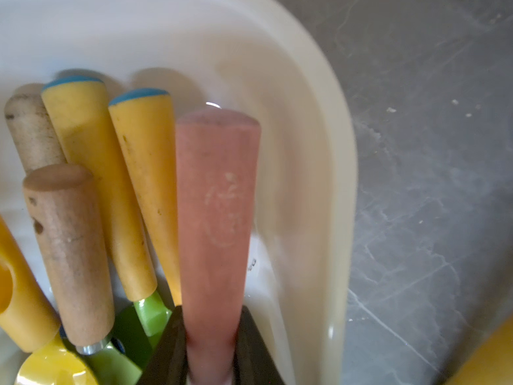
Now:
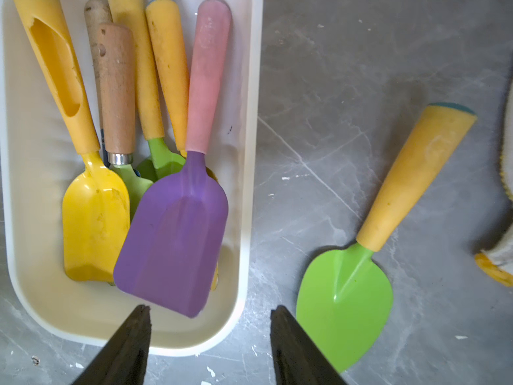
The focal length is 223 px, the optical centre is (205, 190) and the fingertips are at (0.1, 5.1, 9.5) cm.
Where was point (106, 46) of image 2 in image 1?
[43, 221]
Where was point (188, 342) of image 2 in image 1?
out of view
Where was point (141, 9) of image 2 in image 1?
[103, 112]
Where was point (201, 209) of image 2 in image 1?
out of view
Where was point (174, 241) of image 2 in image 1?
out of view
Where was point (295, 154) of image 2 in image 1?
[349, 292]
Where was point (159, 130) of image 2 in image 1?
[147, 287]
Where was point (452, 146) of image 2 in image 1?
out of view
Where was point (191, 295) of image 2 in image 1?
out of view
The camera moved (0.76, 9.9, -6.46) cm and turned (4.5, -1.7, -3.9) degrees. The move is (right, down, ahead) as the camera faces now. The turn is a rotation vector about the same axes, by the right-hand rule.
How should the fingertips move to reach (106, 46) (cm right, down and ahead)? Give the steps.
In image 1: (43, 221)
Lens distortion: small
Without the rotation = (43, 221) rotated by (-4.5, 1.7, 3.9) degrees = (49, 227)
Parallax in y = 227 - 46 = 181 px
Pixels from centre = 227 - 190 = 37 px
Depth = (focal length * move down - pixels from centre * move ahead) / parallax = (223 * 9.9 - 37 * (-6.46)) / 181 = (2207.7 - (-239.02)) / 181 = 2446.72 / 181 = 13.5 cm
Right of the camera ~ -6.0 cm
Down from the camera ~ -8.2 cm
Offset = (right, down, depth) - fingertips = (-6.0, -8.2, 13.5) - (0.1, 5.1, 9.5) = (-6.1, -13.3, 4.0) cm
Between the fingers? no
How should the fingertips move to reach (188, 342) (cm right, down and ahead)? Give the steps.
In image 1: out of view, so can't triangulate
Depth by eye ~ 14.5 cm
Right of the camera ~ -1.1 cm
Down from the camera ~ 9.2 cm
Offset = (right, down, depth) - fingertips = (-1.1, 9.2, 14.5) - (0.1, 5.1, 9.5) = (-1.2, 4.1, 5.0) cm
Between the fingers? no
